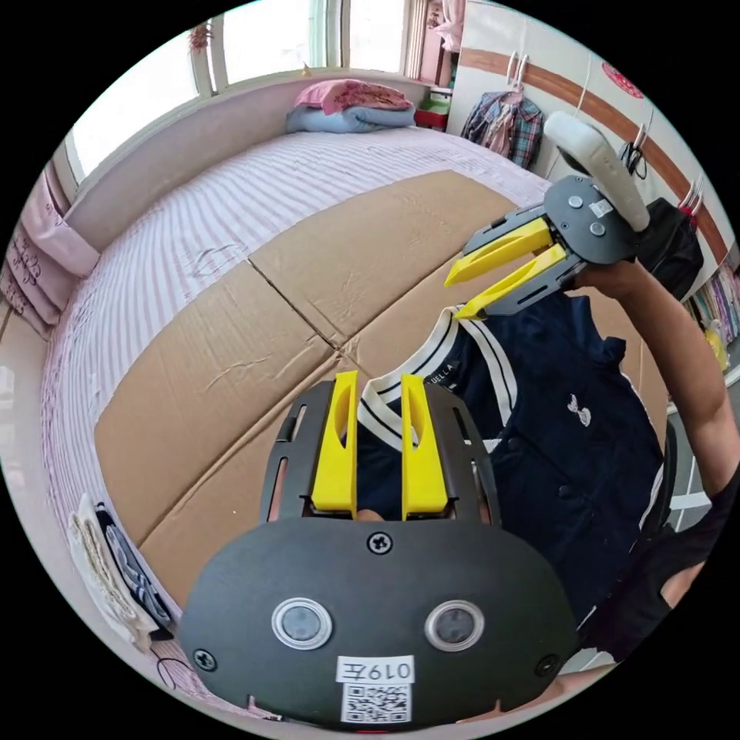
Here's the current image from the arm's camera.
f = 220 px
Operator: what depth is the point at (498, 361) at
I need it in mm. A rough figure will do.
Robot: approximately 323 mm
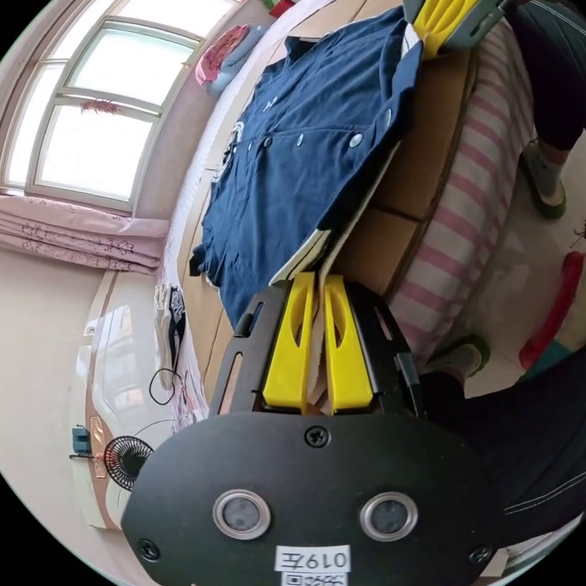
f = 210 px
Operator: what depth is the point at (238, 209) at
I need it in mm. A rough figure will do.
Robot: approximately 523 mm
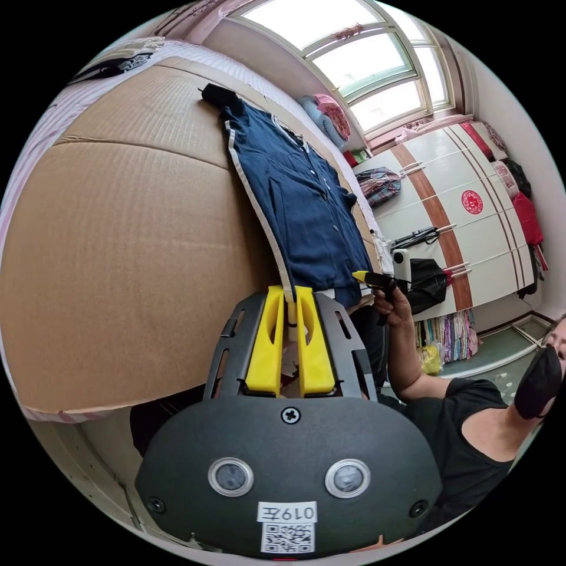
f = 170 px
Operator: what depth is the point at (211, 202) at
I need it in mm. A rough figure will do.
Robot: approximately 234 mm
